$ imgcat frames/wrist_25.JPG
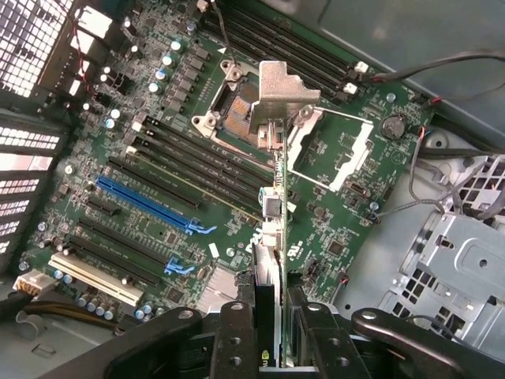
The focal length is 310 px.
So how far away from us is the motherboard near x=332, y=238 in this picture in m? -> 0.293 m.
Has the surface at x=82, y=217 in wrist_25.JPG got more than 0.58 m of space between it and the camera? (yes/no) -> No.
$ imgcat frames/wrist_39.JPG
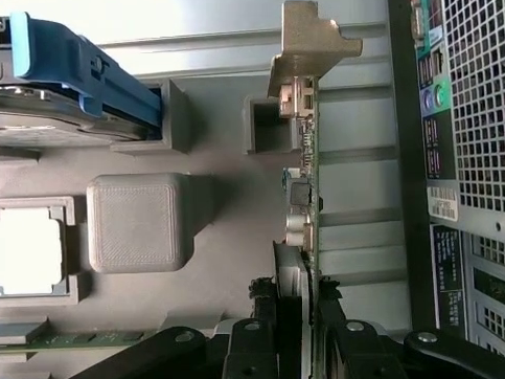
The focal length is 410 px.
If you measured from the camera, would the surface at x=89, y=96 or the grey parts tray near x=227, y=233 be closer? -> The surface at x=89, y=96.
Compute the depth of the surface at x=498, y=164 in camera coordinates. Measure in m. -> 0.169 m.
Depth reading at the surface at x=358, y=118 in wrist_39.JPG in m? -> 0.260 m.
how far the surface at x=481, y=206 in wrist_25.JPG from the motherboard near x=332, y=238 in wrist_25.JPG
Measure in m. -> 0.131 m.
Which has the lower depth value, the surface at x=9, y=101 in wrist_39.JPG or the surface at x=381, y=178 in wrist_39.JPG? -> The surface at x=9, y=101 in wrist_39.JPG.
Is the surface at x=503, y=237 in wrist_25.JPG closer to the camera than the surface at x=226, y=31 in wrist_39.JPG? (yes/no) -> Yes.
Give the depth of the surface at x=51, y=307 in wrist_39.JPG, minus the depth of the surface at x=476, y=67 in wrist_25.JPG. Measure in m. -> 0.047 m.
